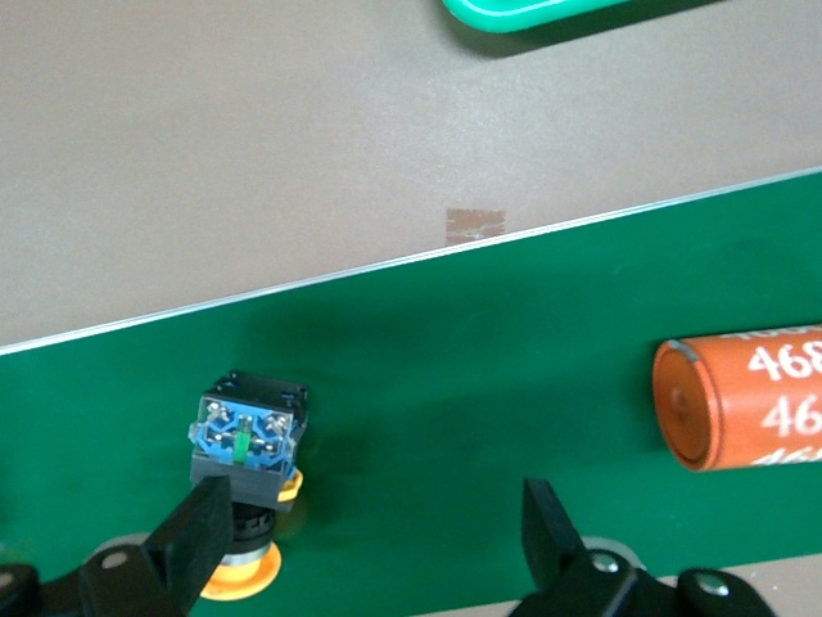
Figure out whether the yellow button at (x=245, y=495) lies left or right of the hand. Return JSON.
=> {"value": "left"}
